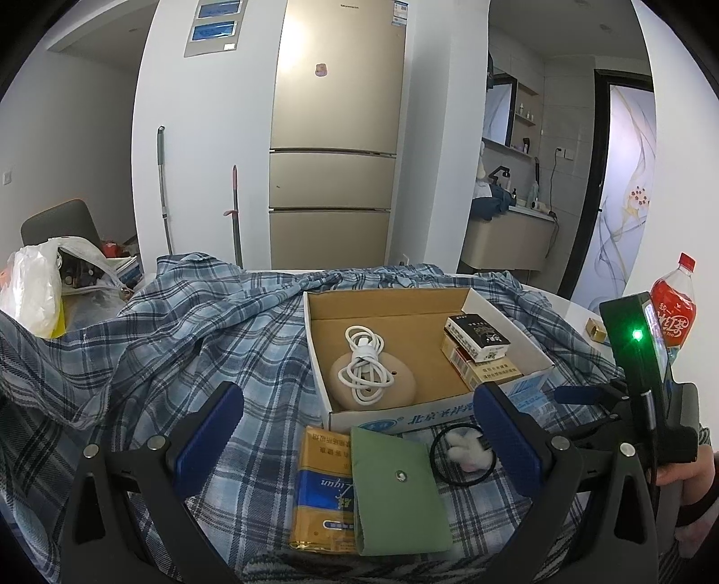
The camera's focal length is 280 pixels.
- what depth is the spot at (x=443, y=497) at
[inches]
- 6.2 in.
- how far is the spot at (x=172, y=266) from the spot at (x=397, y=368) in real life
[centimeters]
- 37.6 cm.
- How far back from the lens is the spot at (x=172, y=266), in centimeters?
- 36.9 cm.
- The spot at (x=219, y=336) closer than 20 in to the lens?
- Yes.
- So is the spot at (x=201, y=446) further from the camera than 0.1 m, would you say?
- No.
